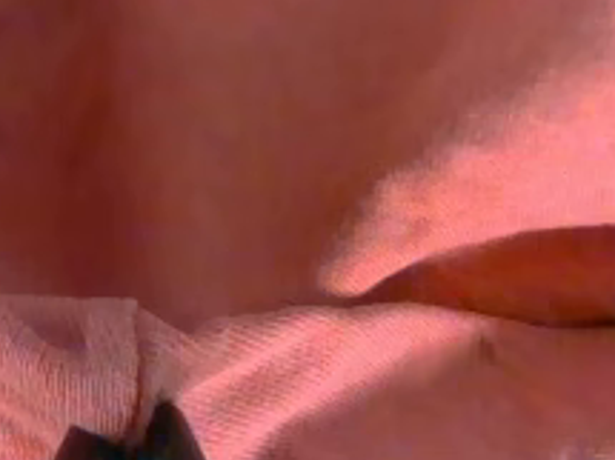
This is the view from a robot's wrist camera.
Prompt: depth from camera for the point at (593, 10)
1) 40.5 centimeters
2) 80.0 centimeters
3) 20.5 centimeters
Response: 3)

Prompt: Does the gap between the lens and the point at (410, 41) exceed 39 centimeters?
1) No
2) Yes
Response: 1)

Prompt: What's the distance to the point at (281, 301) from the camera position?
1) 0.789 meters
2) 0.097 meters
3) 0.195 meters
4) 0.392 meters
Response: 3)

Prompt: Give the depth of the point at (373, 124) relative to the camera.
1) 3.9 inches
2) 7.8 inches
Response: 2)

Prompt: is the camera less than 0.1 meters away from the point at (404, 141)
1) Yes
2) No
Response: 2)

